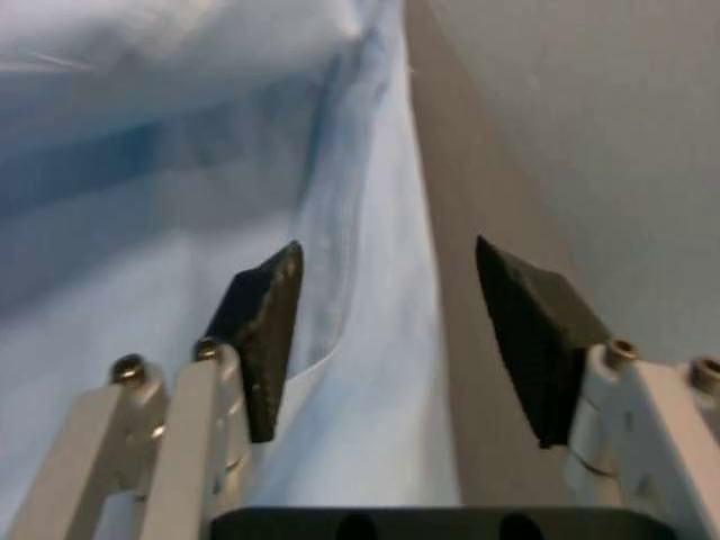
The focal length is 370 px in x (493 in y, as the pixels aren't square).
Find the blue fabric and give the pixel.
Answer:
(169, 169)

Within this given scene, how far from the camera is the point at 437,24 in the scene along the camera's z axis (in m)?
0.520
